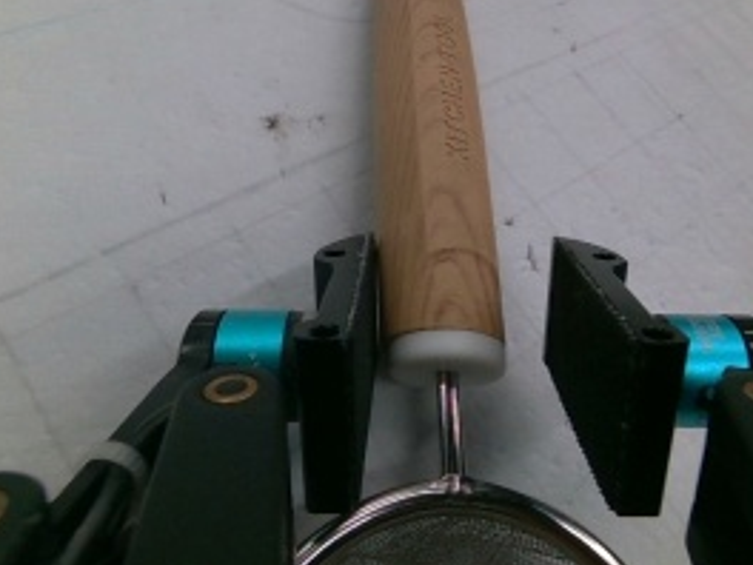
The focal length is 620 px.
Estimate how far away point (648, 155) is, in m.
0.154
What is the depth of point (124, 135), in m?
0.113
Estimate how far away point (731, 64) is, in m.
0.183
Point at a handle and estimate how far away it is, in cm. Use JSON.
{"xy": [432, 169], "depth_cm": 9.5}
